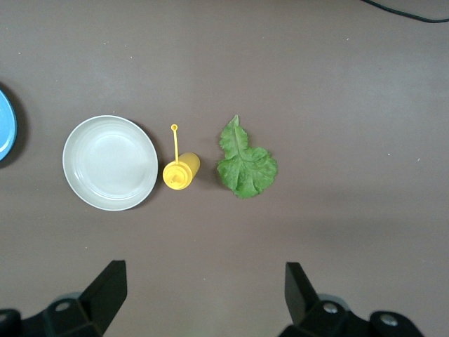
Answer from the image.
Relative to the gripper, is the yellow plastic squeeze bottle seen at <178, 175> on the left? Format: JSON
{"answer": true}
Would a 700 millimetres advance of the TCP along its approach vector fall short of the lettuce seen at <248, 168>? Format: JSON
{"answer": false}
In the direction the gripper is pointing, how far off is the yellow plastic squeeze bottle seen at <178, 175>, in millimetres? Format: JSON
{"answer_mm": 267}
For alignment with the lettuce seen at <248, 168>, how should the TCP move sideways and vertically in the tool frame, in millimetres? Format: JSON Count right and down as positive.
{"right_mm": 61, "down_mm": -15}
